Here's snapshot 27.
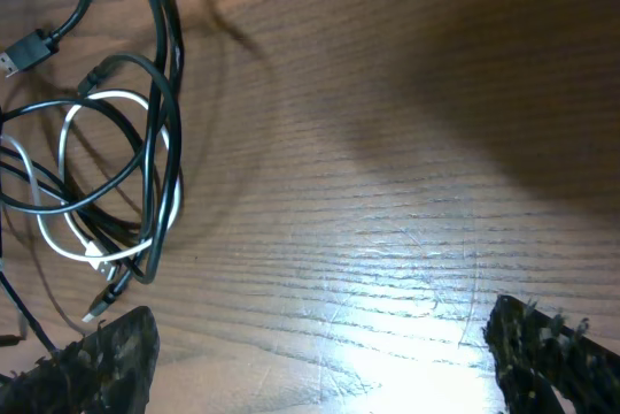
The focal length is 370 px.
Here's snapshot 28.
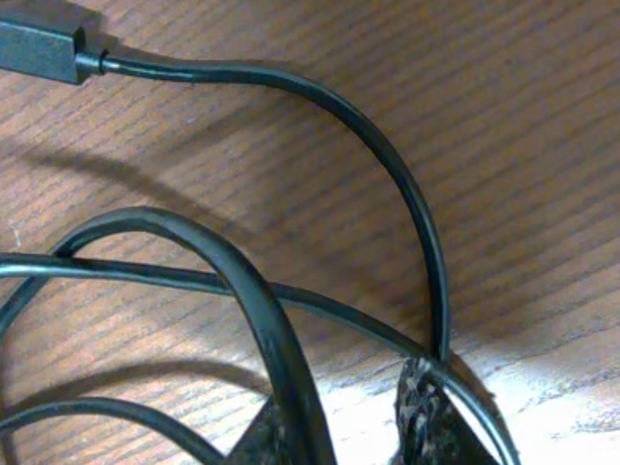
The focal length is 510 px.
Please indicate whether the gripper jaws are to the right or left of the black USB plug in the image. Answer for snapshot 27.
Right
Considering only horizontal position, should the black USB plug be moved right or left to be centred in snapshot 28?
Right
